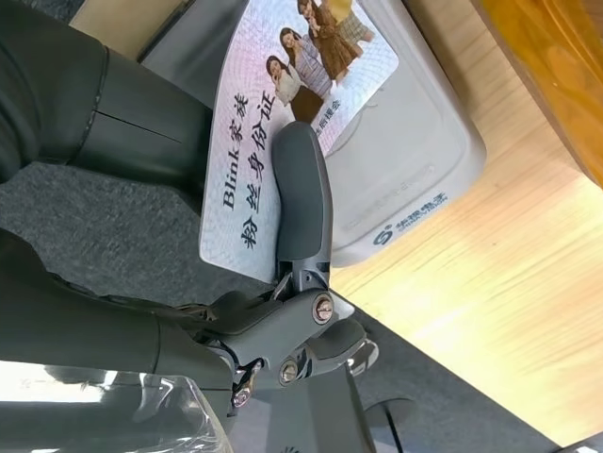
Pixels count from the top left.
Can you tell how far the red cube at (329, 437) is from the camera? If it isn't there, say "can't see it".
can't see it

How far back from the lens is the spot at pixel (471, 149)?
The z-distance from the camera to the spot at pixel (471, 149) is 152 millimeters.

